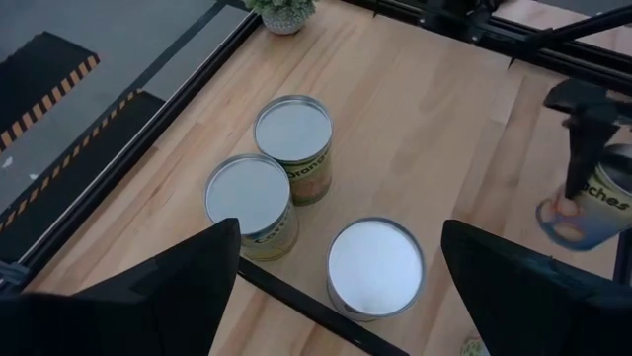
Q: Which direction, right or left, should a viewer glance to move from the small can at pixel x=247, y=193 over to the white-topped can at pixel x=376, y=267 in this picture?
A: Right.
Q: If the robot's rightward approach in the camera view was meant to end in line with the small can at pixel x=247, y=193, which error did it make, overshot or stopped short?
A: Overshot.
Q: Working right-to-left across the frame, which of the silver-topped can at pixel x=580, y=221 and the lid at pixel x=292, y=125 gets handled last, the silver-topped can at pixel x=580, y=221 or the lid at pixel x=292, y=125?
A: The lid.
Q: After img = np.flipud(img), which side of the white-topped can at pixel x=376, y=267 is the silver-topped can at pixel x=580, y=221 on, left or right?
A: Right.
